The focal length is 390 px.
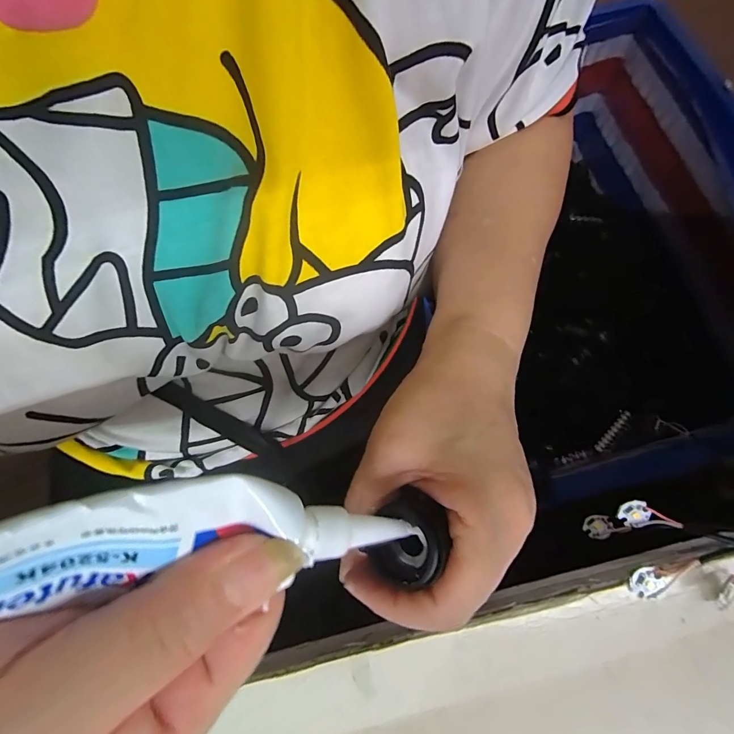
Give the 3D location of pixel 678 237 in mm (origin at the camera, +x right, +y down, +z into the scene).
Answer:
(646, -268, 809)

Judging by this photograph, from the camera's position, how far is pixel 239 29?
0.389 feet

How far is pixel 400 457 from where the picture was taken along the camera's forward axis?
0.478 ft

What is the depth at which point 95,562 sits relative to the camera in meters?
0.09

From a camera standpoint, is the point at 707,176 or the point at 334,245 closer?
the point at 334,245

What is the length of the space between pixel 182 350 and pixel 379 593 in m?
0.14

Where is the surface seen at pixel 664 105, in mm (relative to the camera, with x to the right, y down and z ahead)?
(593, -522, 777)

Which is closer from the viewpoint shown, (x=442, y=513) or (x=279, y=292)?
(x=442, y=513)

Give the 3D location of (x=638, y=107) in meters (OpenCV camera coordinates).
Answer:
(0.589, -0.563, 0.845)

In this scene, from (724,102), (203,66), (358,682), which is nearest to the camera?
(203,66)

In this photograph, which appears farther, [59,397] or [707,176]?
[707,176]

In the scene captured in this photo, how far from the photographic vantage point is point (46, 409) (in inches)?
6.51

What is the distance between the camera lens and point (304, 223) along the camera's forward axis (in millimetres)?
156

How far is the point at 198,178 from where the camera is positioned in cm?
15.0

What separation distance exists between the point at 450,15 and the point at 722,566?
0.26 m

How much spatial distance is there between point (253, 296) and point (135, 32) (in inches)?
3.54

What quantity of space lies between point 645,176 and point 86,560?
113.0 centimetres

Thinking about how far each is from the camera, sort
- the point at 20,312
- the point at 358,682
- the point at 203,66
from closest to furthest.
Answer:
the point at 203,66 < the point at 20,312 < the point at 358,682

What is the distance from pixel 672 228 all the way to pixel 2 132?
105.1cm

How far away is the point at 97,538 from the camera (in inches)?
3.29

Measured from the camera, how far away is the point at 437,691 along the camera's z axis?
174 mm

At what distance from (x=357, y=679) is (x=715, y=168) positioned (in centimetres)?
96.0

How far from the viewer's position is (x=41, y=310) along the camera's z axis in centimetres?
15.0
